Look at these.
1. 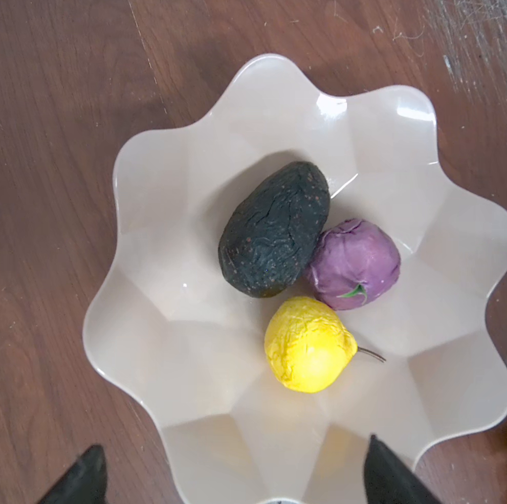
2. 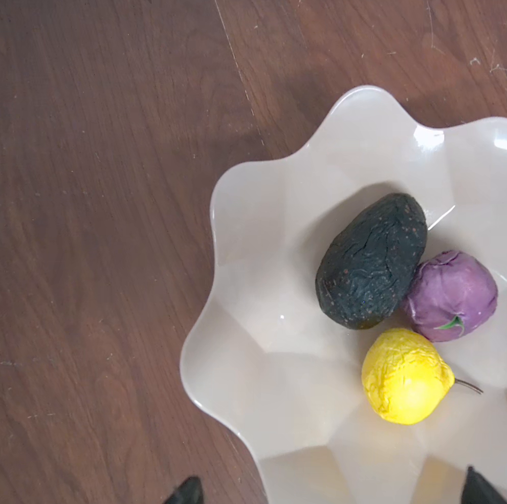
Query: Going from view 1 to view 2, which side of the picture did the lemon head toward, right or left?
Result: right
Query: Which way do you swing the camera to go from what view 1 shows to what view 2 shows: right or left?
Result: left
